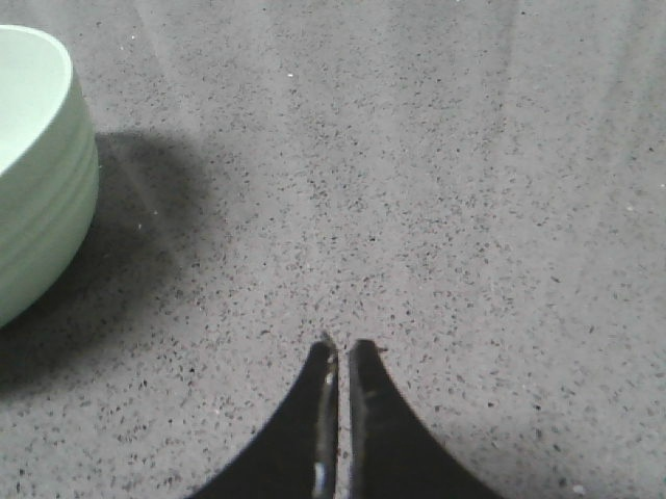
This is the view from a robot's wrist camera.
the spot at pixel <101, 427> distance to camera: 21 cm.
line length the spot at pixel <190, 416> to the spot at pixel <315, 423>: 15 cm.
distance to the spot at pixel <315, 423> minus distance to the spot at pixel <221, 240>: -20 cm.
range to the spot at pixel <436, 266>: 25 cm.
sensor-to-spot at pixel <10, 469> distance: 21 cm.
